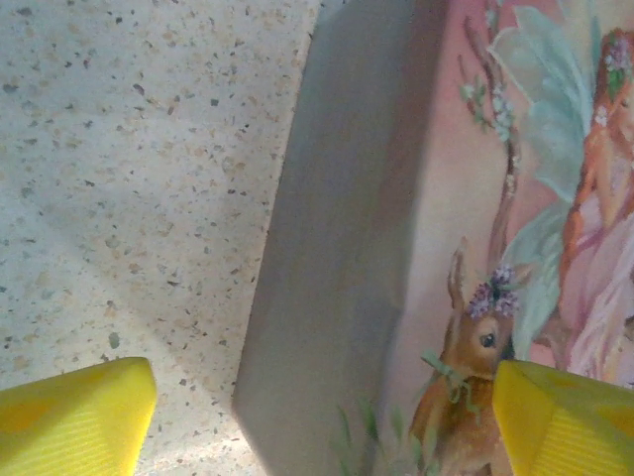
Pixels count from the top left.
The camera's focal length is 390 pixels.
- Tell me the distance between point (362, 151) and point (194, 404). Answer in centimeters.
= 11.2
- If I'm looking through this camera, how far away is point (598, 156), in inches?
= 4.3
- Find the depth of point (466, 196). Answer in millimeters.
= 88
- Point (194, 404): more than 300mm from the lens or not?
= No
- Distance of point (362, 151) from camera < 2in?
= No
